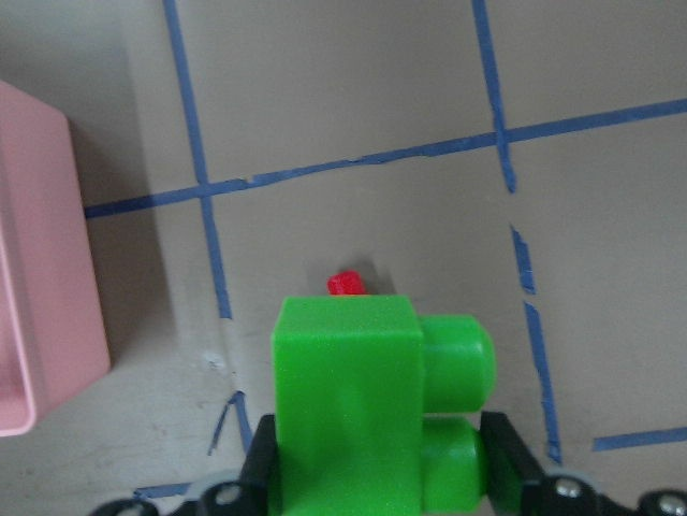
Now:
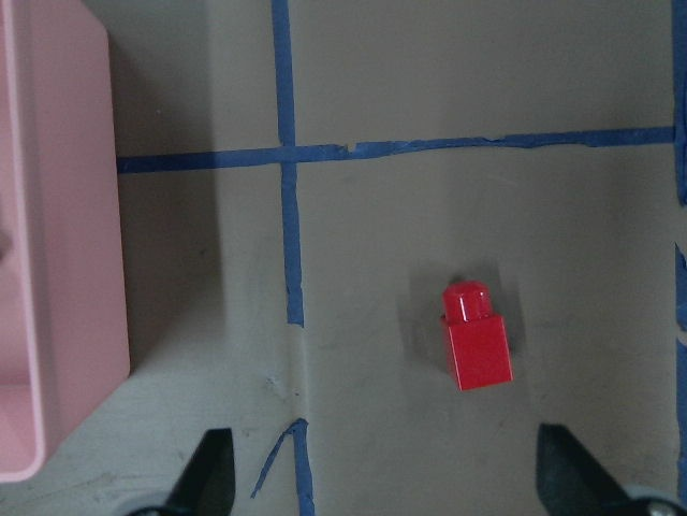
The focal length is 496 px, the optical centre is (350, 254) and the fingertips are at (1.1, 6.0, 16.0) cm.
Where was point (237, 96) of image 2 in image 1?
[163, 152]
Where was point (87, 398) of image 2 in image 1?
[70, 381]
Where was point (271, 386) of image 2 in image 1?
[213, 368]
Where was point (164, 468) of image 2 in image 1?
[144, 438]
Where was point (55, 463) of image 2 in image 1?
[65, 441]
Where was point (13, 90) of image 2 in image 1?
out of view
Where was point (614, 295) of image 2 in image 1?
[467, 270]
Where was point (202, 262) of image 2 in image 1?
[152, 278]
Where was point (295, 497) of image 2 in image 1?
[242, 452]
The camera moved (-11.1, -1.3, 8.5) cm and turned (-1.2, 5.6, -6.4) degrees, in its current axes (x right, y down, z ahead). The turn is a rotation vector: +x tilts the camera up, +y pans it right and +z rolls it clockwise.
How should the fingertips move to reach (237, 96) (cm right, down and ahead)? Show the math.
In image 1: (163, 152)
Lens distortion: small
With the camera's turn undone = (163, 152) rotated by (1.2, -5.6, 6.4) degrees = (118, 113)
Parallax in x = 118 - 237 = -119 px
Pixels from centre = 118 - 350 = -232 px
Depth = (focal length * move right - pixels from centre * move ahead) / parallax = (496 * (-11.1) - (-232) * 8.5) / (-119) = (-5505.6 - (-1972)) / (-119) = -3533.6 / (-119) = 29.7 cm
Right of the camera = (x - centre x) * depth / focal length = (237 - 350) * 29.7 / 496 = -6.8 cm
Down from the camera = (y - centre y) * depth / focal length = (96 - 254) * 29.7 / 496 = -9.5 cm
From the fingertips = (right, down, depth) - fingertips = (-6.8, -9.5, 29.7) - (1.1, 6.0, 16.0) = (-7.9, -15.5, 13.7) cm
Would the fingertips close on that exact spot? no
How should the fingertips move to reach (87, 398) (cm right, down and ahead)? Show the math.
In image 1: (70, 381)
Lens distortion: small
With the camera's turn undone = (70, 381) rotated by (1.2, -5.6, 6.4) degrees = (-9, 341)
Parallax in x = -9 - 87 = -96 px
Pixels from centre = -9 - 350 = -359 px
Depth = (focal length * move right - pixels from centre * move ahead) / parallax = (496 * (-11.1) - (-359) * 8.5) / (-96) = (-5505.6 - (-3051.5)) / (-96) = -2454.1 / (-96) = 25.6 cm
Right of the camera = (x - centre x) * depth / focal length = (87 - 350) * 25.6 / 496 = -13.6 cm
Down from the camera = (y - centre y) * depth / focal length = (398 - 254) * 25.6 / 496 = 7.4 cm
From the fingertips = (right, down, depth) - fingertips = (-13.6, 7.4, 25.6) - (1.1, 6.0, 16.0) = (-14.7, 1.4, 9.6) cm
Would the fingertips close on that exact spot? no
